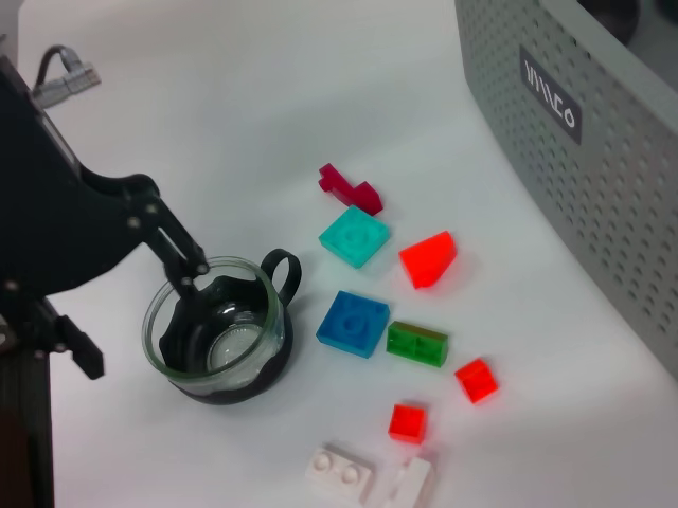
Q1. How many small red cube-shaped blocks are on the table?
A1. There are two small red cube-shaped blocks.

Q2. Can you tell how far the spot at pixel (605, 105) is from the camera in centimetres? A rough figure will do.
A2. 25 centimetres

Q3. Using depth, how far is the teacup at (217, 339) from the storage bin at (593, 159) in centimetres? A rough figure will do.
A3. 23 centimetres

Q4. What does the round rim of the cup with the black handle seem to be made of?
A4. It seems to be made of clear glass.

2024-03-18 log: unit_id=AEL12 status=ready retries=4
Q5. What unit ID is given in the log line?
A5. AEL12

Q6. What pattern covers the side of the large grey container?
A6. Rows of small dots

